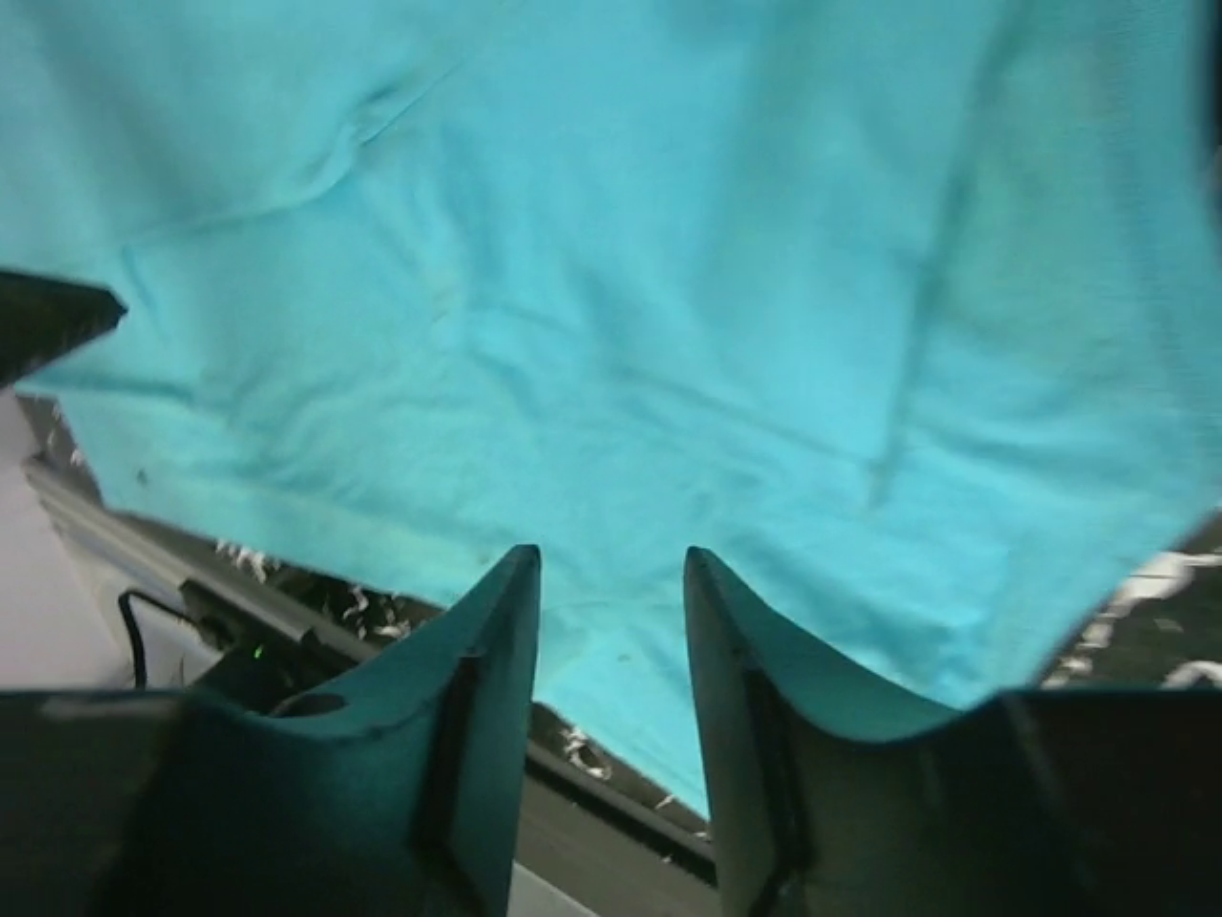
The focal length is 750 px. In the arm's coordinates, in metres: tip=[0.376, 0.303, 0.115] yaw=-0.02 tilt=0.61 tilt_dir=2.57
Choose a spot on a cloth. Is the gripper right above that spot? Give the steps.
Cloth: at (829, 295)
Spot straight below the gripper: (782, 376)
Error right in the picture ≈ 0.010 m
Error up in the picture ≈ 0.027 m
Picture right, in the arm's axes = (cos(yaw), sin(yaw)) = (cos(-0.02), sin(-0.02)) = (1.000, -0.020)
Picture up, in the arm's axes = (-sin(yaw), cos(yaw)) = (0.020, 1.000)
Move = error right × picture right + error up × picture up = 0.010 × (1.000, -0.020) + 0.027 × (0.020, 1.000) = (0.011, 0.027) m
Target = tip + move = (0.376, 0.303) + (0.011, 0.027) = (0.387, 0.330) m
Distance to move = √(0.011² + 0.027²) = 0.029 m
Lined up (within 0.02 m)? 0.029 ≥ 0.02, so no
